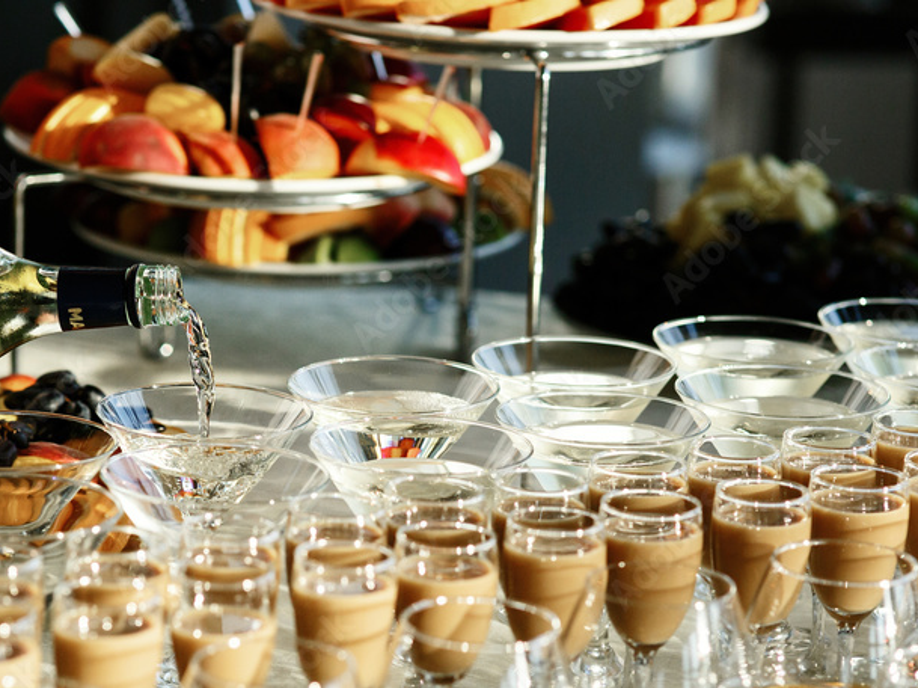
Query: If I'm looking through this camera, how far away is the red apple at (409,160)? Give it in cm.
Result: The camera sees the red apple at (409,160) at a depth of 138.0 centimeters.
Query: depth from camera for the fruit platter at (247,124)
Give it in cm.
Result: The range from the camera to the fruit platter at (247,124) is 143.9 centimeters.
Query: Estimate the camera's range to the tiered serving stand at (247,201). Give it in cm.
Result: The camera sees the tiered serving stand at (247,201) at a depth of 135.8 centimeters.
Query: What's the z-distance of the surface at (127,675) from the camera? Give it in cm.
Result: The surface at (127,675) appears at a camera distance of 91.8 centimeters.
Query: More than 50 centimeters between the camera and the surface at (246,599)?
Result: yes
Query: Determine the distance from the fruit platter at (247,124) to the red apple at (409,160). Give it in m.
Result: distance from the fruit platter at (247,124) to the red apple at (409,160) is roughly 0.116 meters
